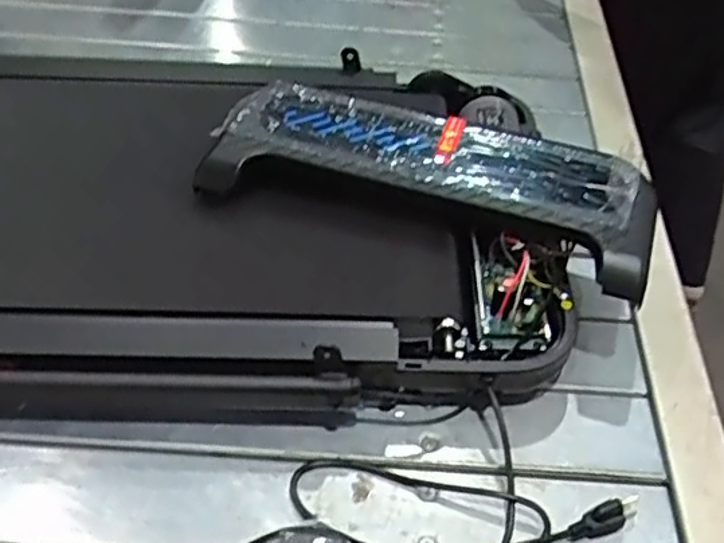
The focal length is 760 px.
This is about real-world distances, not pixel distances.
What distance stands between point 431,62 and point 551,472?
2.578 feet

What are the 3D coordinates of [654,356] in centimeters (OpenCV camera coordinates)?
(33.4, 9.7, 84.6)

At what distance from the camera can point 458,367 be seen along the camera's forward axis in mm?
748

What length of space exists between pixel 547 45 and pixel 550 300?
0.65 m

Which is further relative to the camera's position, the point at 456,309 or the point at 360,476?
the point at 456,309

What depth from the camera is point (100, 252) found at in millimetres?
858

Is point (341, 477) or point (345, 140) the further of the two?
point (345, 140)

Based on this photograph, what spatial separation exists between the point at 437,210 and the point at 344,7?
28.44 inches

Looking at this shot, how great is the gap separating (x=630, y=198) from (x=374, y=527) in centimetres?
42.6

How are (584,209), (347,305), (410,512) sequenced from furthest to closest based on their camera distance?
(347,305), (584,209), (410,512)

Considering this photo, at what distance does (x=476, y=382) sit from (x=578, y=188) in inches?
9.49

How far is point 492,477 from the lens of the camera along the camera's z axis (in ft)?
2.39

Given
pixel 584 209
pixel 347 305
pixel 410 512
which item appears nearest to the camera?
pixel 410 512

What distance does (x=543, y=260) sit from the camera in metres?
0.80

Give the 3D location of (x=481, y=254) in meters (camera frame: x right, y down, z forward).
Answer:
(0.136, -0.019, 0.851)

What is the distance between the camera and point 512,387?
77.0 cm

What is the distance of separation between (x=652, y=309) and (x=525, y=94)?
0.45 m

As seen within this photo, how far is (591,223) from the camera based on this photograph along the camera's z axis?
78.6cm

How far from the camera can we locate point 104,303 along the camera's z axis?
2.837 ft

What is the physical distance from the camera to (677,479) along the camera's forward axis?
73.4 centimetres

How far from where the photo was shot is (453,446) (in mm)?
753

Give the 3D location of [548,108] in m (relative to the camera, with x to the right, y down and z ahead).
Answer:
(0.285, -0.250, 1.142)

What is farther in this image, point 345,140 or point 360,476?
point 345,140
